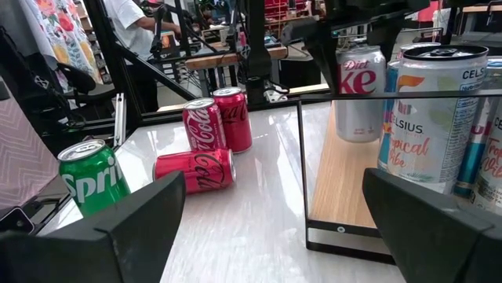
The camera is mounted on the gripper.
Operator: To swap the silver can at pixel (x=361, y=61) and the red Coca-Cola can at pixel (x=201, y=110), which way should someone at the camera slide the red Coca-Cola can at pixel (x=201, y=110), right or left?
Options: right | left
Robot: right
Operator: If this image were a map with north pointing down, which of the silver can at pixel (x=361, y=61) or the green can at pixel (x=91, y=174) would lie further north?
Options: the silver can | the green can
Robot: the green can
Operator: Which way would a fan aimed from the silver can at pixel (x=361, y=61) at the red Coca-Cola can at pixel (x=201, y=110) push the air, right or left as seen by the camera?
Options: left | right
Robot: left
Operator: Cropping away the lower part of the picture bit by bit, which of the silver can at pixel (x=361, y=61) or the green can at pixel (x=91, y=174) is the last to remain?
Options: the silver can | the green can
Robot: the silver can
